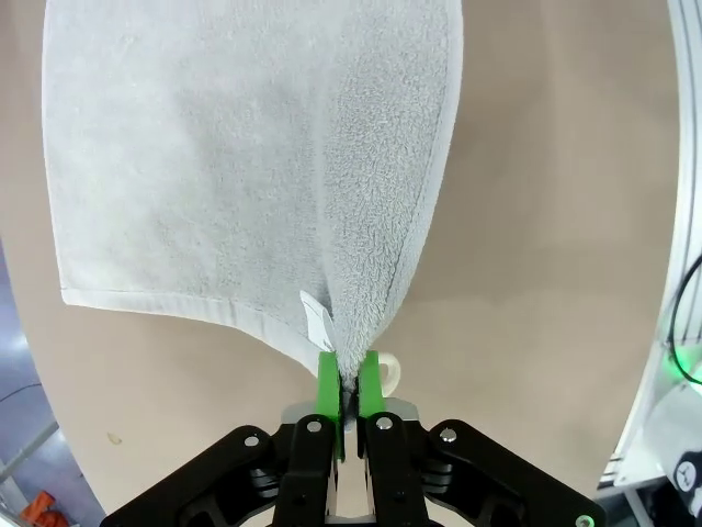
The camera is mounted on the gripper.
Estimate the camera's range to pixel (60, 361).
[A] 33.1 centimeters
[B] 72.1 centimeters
A
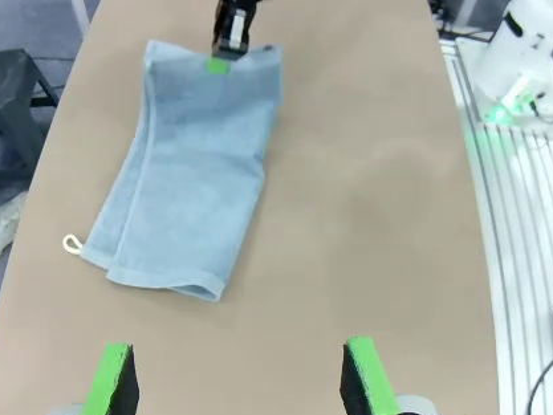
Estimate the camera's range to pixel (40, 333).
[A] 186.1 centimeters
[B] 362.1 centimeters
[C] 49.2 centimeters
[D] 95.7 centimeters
C
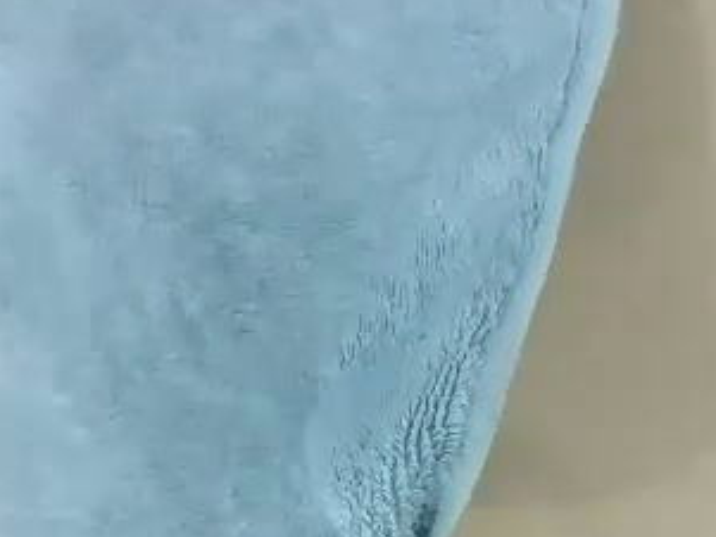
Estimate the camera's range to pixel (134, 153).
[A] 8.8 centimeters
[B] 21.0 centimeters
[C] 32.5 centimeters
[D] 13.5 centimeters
B
